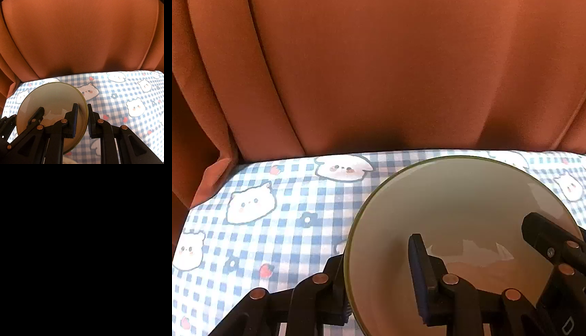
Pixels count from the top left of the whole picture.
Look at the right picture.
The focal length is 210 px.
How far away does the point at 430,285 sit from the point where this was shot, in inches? Roughly 2.7 in
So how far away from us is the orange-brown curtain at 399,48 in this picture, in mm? Roughly 248 mm
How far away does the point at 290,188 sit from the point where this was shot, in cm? Roughly 33.0 cm
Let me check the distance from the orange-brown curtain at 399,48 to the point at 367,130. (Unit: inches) Roughly 6.0 in
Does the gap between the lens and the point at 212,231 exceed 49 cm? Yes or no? No
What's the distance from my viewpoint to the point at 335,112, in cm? Roughly 32.3 cm
